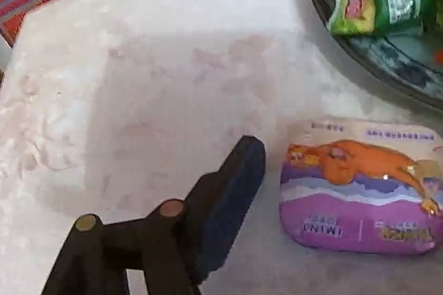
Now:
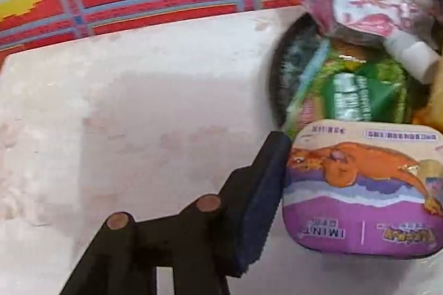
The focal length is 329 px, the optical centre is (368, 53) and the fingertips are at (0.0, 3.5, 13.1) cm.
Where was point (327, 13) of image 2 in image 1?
out of view
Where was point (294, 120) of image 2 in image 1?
[341, 12]
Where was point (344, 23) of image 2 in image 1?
out of view
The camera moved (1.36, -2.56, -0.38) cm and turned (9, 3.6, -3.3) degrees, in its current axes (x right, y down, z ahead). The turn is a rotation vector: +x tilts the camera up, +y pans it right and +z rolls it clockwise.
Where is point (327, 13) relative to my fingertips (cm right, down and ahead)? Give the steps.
Match in image 1: out of view, so can't triangulate
Estimated depth ~ 15.8 cm
Right of the camera = (x - centre x) * depth / focal length = (327 - 368) * 15.8 / 329 = -2.0 cm
Down from the camera = (y - centre y) * depth / focal length = (13 - 53) * 15.8 / 329 = -1.9 cm
From the fingertips = (right, down, depth) - fingertips = (-2.0, -1.9, 15.8) - (0.0, 3.5, 13.1) = (-2.0, -5.4, 2.7) cm
Between the fingers? no
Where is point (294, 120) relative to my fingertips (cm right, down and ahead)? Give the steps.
Match in image 1: (341, 12)
Lens distortion: small
Corrected for the turn = (341, 12) rotated by (-9, -3.6, 3.3) degrees = (321, 62)
Shift in y = 62 - 120 = -58 px
Pixels from centre = 62 - 53 = 9 px
Depth = (focal length * move down - pixels from centre * move ahead) / shift = (329 * (-2.56) - 9 * (-0.38)) / (-58) = (-842.24 - (-3.42)) / (-58) = -838.82 / (-58) = 14.5 cm
Right of the camera ~ -3.4 cm
Down from the camera ~ 3.1 cm
From the fingertips = (right, down, depth) - fingertips = (-3.4, 3.1, 14.5) - (0.0, 3.5, 13.1) = (-3.4, -0.4, 1.4) cm
Between the fingers? no
